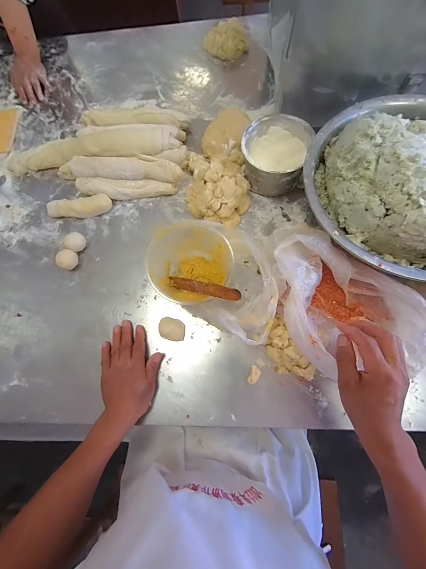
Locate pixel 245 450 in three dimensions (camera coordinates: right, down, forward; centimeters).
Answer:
(6.5, 33.5, 46.8)

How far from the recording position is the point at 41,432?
1215 mm

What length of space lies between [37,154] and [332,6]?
71.0 cm

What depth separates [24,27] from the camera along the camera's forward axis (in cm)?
70.9

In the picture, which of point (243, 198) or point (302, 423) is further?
point (243, 198)

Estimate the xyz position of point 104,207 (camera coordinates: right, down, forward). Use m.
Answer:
(-0.266, -0.189, 0.570)

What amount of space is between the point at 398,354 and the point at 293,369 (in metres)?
0.179

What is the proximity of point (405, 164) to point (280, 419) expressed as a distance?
0.485 metres

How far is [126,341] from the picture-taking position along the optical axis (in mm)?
474

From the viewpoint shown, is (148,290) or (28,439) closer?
(148,290)

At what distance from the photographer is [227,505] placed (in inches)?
12.07

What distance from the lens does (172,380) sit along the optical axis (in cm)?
46.7

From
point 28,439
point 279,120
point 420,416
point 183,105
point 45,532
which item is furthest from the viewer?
point 28,439

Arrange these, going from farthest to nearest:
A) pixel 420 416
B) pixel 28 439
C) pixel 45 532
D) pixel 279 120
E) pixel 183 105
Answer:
pixel 28 439 > pixel 183 105 > pixel 279 120 > pixel 420 416 > pixel 45 532

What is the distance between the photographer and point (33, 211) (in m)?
0.610

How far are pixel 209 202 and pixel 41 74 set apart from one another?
30.56 inches

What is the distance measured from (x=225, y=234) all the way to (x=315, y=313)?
0.238 metres

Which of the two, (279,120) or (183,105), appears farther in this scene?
(183,105)

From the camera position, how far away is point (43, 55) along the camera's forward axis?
30.64 inches

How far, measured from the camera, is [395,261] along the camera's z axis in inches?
17.79

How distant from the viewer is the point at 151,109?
0.658 metres

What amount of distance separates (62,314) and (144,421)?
0.972ft

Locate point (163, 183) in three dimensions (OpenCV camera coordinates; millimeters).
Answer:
(-119, -243, 559)
